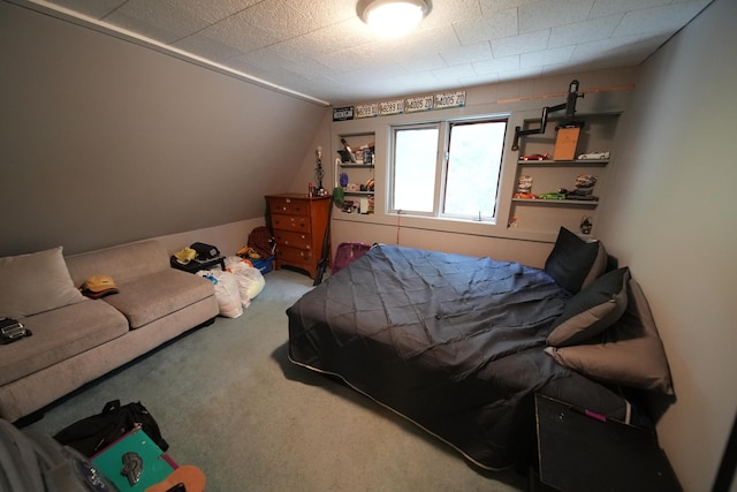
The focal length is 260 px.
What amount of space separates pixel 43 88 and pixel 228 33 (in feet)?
3.54

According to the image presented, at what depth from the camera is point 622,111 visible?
2131mm

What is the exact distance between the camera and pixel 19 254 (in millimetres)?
2010

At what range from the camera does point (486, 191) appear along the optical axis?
9.57ft

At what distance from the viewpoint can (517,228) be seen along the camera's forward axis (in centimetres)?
273

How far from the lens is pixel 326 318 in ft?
5.53

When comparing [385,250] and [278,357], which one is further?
[385,250]

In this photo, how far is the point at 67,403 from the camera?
164 centimetres

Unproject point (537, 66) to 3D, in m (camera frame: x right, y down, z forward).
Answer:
(1.35, -1.44, 2.07)

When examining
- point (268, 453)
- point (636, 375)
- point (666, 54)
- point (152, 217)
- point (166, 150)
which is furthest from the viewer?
point (152, 217)

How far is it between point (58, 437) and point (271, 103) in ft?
8.89

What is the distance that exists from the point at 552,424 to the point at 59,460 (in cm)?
174

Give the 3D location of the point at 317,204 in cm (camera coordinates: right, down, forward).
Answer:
(-67, -54, 337)

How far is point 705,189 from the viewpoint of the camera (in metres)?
1.13

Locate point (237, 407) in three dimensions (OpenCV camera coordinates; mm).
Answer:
(-834, 1029, 1647)

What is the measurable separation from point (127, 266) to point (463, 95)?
12.0ft

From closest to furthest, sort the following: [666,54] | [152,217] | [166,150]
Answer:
1. [666,54]
2. [166,150]
3. [152,217]

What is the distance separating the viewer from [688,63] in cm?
141

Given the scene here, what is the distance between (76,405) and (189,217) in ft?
6.32

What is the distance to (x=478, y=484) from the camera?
1.25 metres

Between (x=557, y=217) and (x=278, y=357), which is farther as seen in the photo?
(x=557, y=217)

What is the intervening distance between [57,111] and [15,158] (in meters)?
0.41

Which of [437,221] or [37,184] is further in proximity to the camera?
[437,221]
